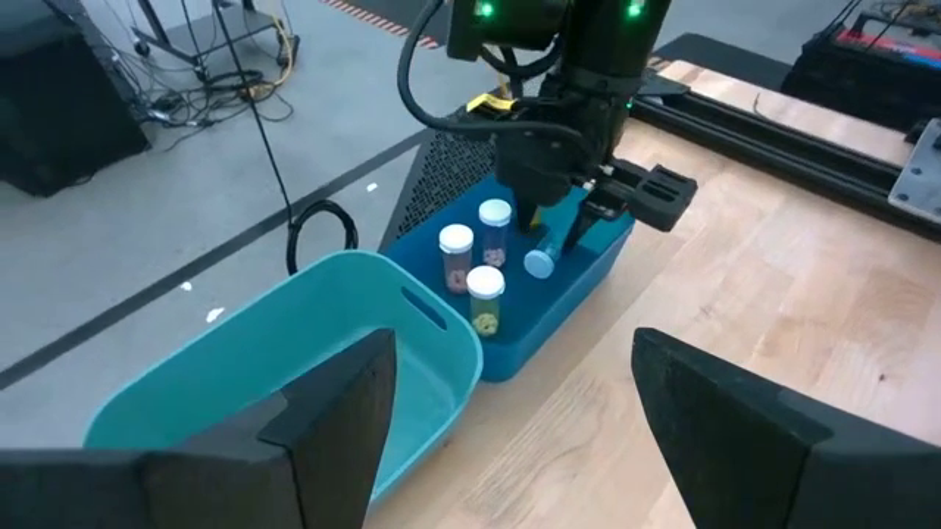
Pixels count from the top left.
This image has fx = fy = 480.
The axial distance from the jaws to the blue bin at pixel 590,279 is 25.5 centimetres.
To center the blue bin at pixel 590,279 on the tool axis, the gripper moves 8.1 centimetres right and 8.1 centimetres down.
